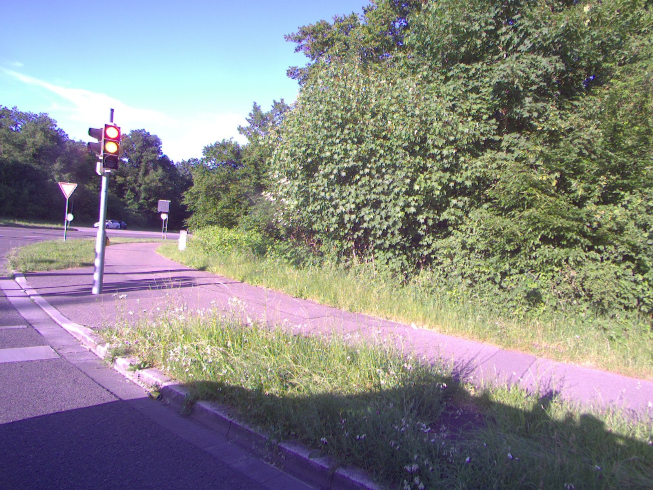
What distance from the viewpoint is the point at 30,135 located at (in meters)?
66.5

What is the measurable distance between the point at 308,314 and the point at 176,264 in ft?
29.1

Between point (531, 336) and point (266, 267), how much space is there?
789cm

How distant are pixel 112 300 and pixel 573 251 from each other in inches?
345

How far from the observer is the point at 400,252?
1093 centimetres

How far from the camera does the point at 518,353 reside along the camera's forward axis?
6.17m

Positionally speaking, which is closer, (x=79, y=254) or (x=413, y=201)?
(x=413, y=201)

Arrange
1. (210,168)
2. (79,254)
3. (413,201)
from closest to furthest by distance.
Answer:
1. (413,201)
2. (79,254)
3. (210,168)

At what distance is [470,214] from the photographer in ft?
30.8

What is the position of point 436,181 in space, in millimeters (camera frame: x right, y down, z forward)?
(2500, -1366, 8993)

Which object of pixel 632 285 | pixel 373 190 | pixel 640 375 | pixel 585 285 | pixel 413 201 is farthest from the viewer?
pixel 373 190

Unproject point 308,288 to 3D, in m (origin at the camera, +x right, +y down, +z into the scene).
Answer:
(-0.41, 1.01, 9.63)

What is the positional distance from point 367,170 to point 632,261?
5.60 metres

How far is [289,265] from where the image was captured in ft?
39.7

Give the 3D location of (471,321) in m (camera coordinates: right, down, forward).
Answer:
(2.88, 1.46, 7.81)

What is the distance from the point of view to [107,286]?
30.6 feet

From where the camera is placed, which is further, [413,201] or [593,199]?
[413,201]

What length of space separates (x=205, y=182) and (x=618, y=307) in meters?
25.7

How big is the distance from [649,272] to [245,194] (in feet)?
86.3

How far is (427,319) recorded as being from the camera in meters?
7.52

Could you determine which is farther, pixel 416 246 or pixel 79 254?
pixel 79 254

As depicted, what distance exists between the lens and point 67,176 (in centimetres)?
6834

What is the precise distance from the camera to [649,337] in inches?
251
